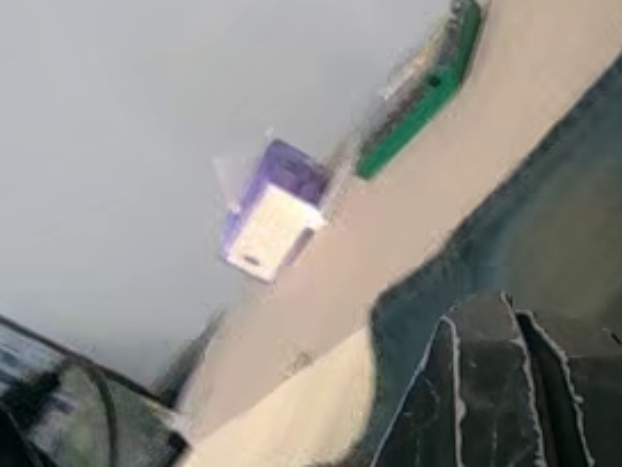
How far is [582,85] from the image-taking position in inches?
17.41

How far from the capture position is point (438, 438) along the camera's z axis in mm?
68

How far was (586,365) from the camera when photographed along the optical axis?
2.84 inches

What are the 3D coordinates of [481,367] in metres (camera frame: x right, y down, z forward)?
(0.014, 0.011, 0.073)

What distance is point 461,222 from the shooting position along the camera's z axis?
1.566 ft

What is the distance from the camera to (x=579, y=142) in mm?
394

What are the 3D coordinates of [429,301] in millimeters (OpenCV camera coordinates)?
(61, 35, 456)

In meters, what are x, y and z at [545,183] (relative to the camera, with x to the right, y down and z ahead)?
(0.108, -0.023, 0.402)

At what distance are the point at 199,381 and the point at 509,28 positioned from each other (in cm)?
49.2

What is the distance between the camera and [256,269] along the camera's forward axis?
0.86 m

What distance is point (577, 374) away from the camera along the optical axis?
0.233 feet

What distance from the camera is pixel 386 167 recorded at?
731 mm

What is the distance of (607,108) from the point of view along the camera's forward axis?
1.261 ft
